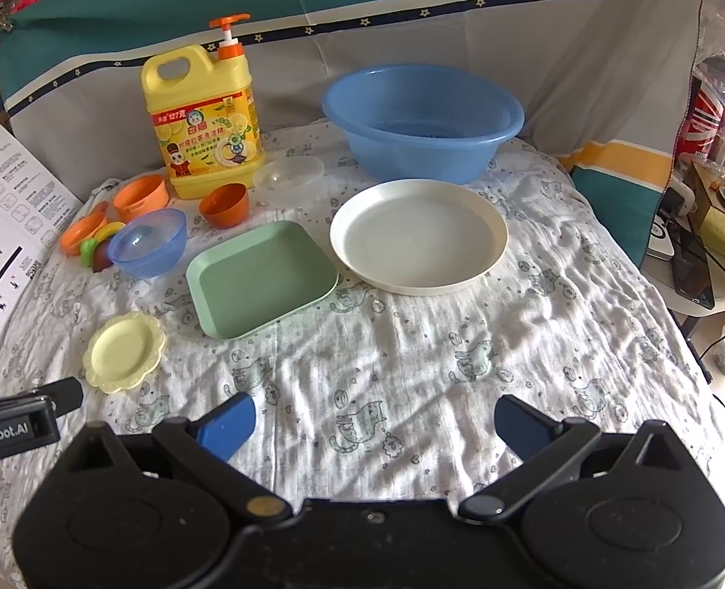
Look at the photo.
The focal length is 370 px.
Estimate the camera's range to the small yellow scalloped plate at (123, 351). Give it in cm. Approximately 31.8 cm.
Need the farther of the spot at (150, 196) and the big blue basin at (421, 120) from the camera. The big blue basin at (421, 120) is the farther one.
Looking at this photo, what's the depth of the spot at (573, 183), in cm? 51.5 cm, roughly.
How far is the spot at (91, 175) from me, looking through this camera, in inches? Depth: 23.7 in.
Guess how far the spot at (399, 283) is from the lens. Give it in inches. Estimated at 14.1 in.
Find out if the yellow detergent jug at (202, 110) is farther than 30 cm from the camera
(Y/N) Y
